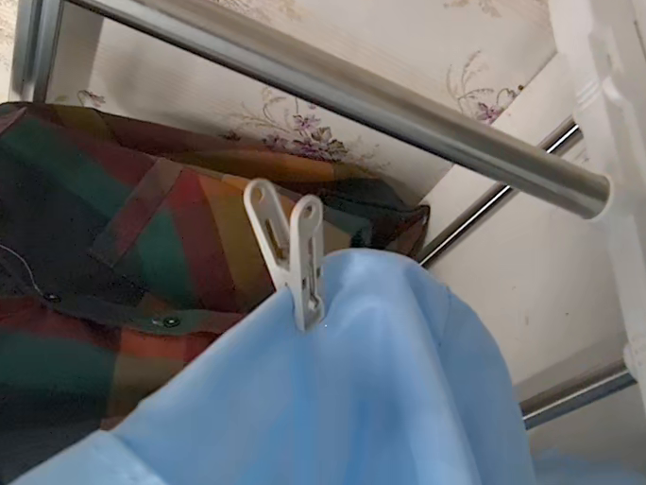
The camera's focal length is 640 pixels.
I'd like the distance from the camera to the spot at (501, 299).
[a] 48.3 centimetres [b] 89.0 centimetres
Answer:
[a]
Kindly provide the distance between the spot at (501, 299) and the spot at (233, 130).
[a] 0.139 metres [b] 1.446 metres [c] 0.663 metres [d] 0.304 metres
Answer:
[d]
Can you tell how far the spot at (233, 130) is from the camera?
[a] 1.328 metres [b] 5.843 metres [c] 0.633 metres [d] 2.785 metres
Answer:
[c]
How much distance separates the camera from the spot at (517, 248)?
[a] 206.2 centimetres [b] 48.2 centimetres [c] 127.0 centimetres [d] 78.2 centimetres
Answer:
[b]
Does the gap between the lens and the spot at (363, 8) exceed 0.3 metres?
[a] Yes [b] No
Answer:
[a]
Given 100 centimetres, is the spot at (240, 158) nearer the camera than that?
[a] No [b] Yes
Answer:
[b]
